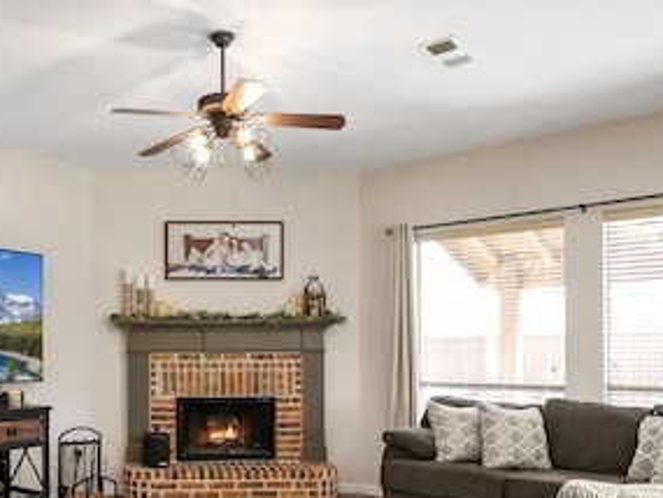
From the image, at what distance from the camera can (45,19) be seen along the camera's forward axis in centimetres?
324

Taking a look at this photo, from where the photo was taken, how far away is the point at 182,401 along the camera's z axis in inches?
232

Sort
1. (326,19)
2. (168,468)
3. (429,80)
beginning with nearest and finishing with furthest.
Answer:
(326,19) < (429,80) < (168,468)

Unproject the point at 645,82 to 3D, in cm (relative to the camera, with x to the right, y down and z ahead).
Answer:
(174, -93, 484)

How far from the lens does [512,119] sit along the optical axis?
5.42 m

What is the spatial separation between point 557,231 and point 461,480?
2.08m

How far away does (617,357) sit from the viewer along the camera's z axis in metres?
5.48

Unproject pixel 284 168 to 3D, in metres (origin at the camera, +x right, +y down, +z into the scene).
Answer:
(-0.43, -0.67, 6.33)

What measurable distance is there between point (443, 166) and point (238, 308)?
2000 millimetres

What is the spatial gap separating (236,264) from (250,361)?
840 millimetres

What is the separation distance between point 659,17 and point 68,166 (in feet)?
13.1

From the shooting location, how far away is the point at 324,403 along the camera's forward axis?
6199mm

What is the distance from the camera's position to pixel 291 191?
6406 millimetres

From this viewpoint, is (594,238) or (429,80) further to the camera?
(594,238)

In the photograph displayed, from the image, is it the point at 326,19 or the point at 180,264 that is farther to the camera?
the point at 180,264

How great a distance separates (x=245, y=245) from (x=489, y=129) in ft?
6.72

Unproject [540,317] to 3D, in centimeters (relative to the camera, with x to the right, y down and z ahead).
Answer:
(148, 53, 581)

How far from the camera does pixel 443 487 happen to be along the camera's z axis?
4.74 m

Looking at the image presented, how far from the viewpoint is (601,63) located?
448 cm

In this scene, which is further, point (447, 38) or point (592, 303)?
point (592, 303)

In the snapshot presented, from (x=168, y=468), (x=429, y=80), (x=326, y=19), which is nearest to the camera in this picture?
(x=326, y=19)

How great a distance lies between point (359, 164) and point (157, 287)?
197 centimetres

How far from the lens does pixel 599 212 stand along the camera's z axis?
18.4 ft
